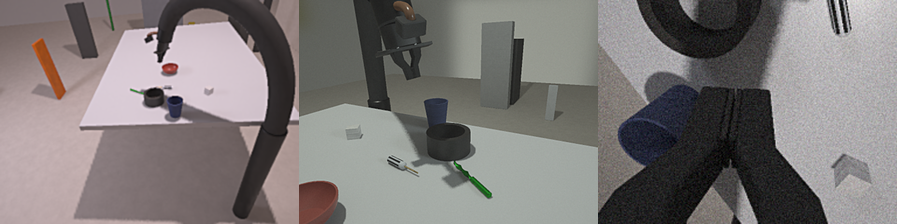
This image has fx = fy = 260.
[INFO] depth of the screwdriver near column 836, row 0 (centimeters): 20.5
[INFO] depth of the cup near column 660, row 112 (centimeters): 26.3
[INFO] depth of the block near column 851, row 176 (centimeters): 30.5
